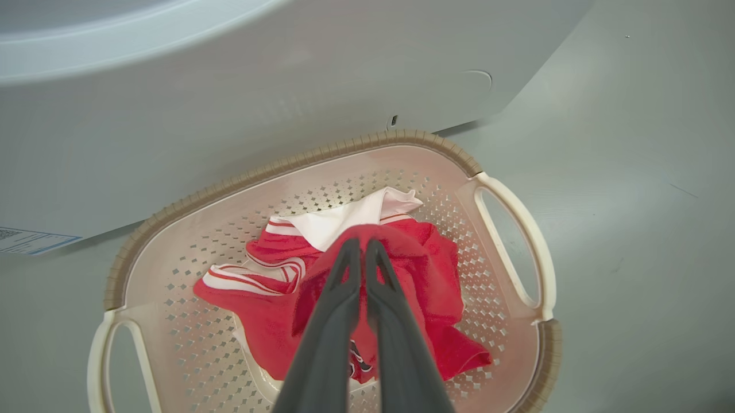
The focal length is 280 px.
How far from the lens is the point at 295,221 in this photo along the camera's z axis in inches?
9.54
